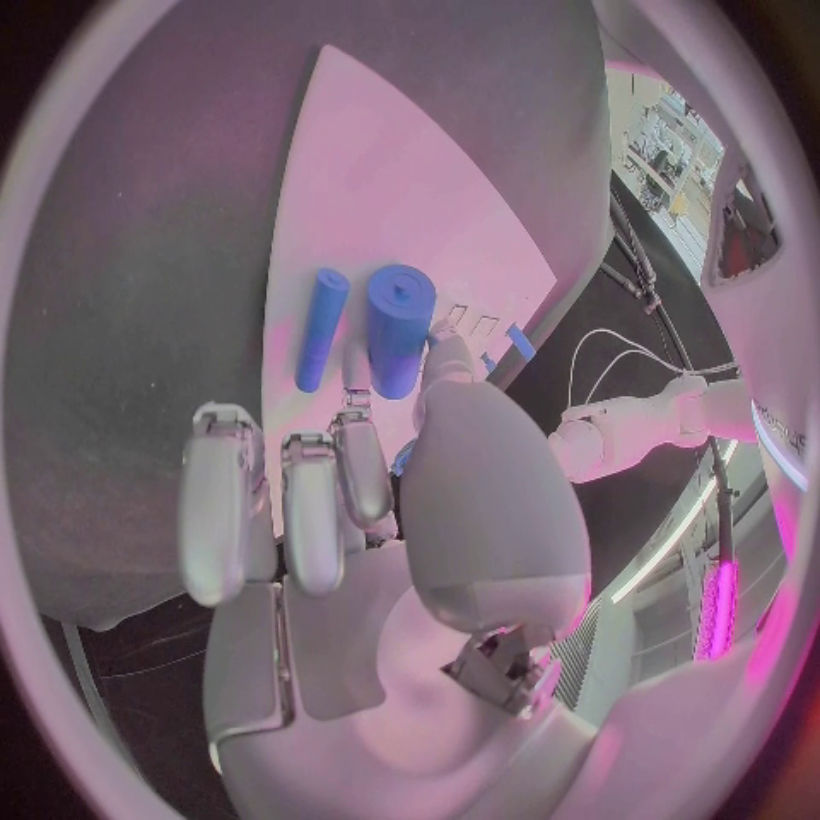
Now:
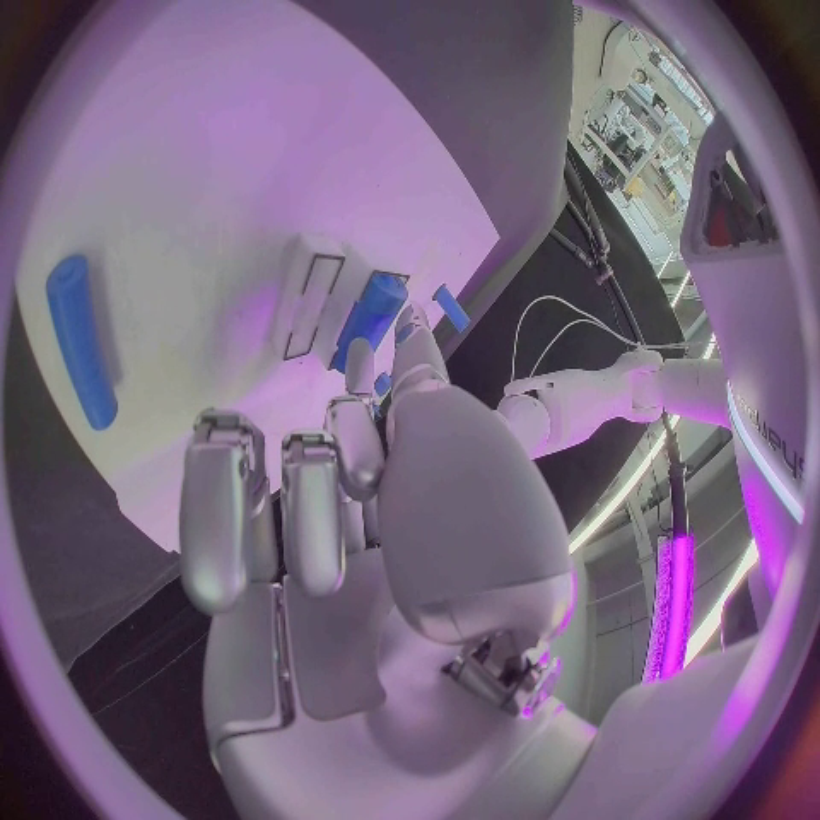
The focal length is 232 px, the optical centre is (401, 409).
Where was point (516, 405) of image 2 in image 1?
[572, 430]
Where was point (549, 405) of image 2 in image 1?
[602, 430]
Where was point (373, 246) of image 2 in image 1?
[475, 296]
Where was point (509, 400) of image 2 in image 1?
[566, 425]
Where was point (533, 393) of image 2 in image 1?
[589, 419]
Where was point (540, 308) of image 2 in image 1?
[593, 341]
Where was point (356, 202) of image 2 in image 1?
[472, 267]
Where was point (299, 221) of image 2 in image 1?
[443, 278]
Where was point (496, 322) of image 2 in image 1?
[552, 354]
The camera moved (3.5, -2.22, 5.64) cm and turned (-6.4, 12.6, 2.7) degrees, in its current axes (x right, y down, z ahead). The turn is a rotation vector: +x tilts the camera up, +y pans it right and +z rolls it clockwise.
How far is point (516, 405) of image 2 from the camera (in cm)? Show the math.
Match in image 1: (572, 430)
Lens distortion: too large to triangulate
Depth by eye ~ 32.5 cm
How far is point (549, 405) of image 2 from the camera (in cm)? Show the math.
Match in image 1: (602, 430)
Lens distortion: too large to triangulate
Depth by eye ~ 31.9 cm
